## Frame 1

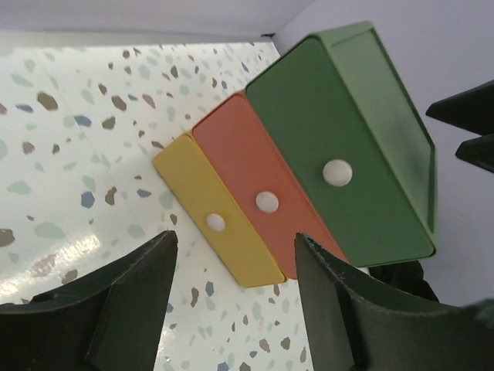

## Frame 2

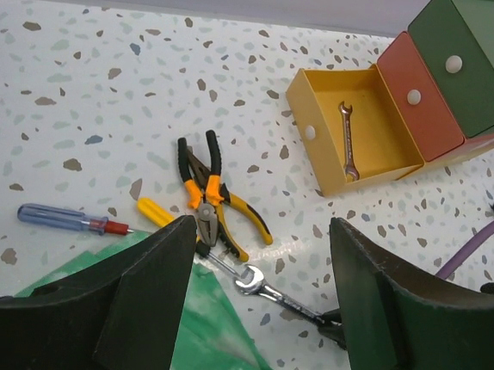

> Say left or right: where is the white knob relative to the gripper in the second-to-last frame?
Right
